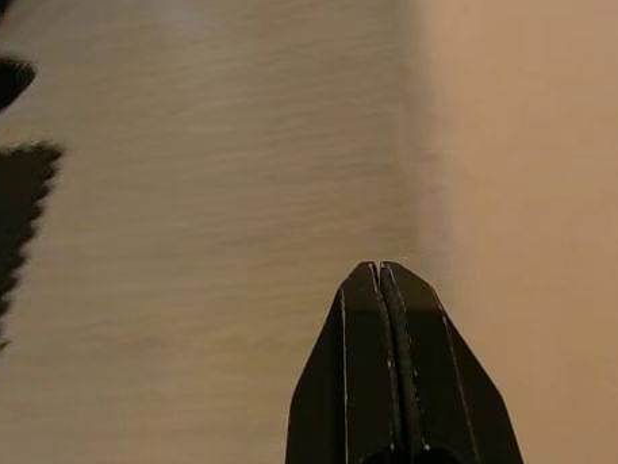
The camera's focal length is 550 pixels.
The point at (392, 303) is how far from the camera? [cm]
Estimated at 9.0 cm.
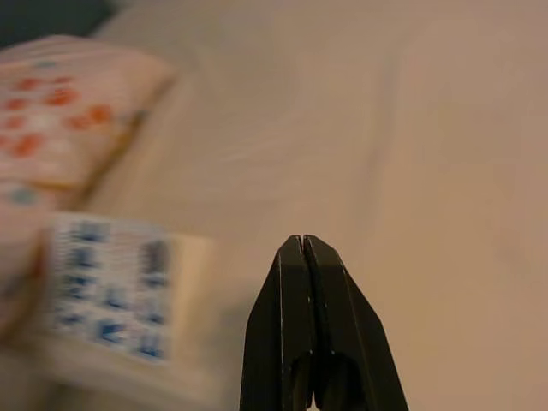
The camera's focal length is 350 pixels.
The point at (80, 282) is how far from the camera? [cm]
Estimated at 41.4 cm.
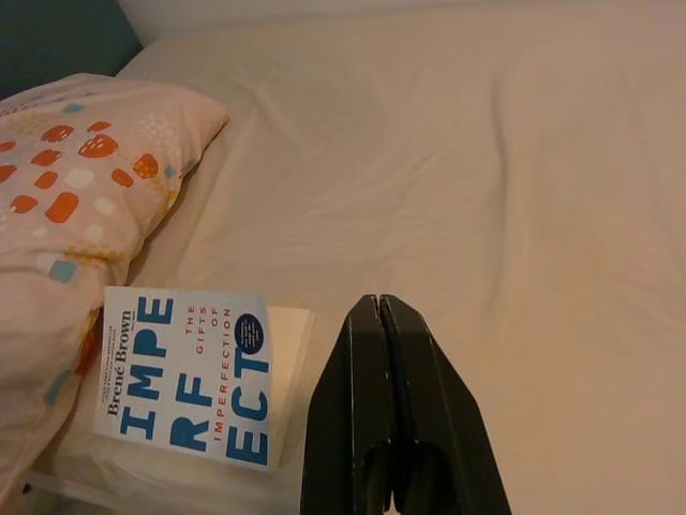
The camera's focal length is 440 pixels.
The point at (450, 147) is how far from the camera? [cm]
Estimated at 55.2 cm.
